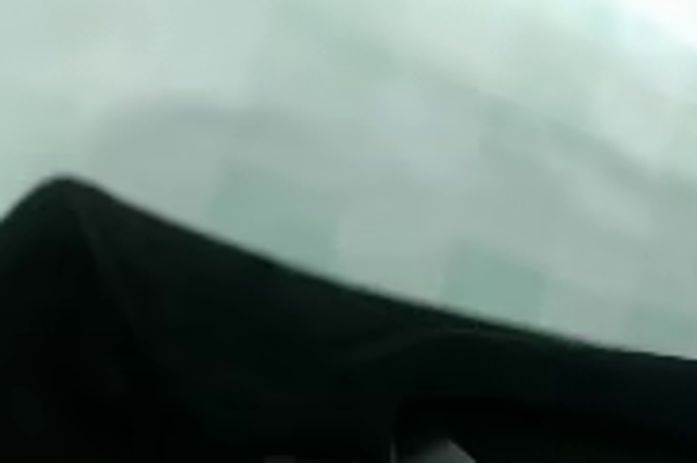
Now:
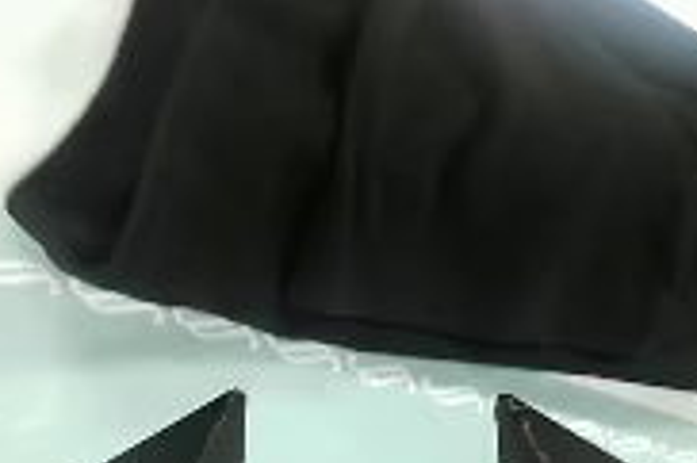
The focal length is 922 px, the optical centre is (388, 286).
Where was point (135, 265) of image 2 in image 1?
out of view
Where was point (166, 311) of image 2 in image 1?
out of view
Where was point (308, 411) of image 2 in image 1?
out of view
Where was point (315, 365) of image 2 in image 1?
out of view
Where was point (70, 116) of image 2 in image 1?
out of view
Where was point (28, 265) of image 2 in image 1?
out of view
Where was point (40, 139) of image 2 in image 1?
out of view
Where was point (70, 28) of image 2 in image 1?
out of view
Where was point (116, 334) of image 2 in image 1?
out of view
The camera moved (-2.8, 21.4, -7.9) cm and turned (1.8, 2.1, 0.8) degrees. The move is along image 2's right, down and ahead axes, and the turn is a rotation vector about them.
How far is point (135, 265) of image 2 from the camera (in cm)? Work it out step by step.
Match in image 1: out of view, so can't triangulate
Estimated depth ≈ 29.6 cm
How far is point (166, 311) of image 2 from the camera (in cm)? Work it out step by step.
Match in image 1: out of view, so can't triangulate
Estimated depth ≈ 30.2 cm
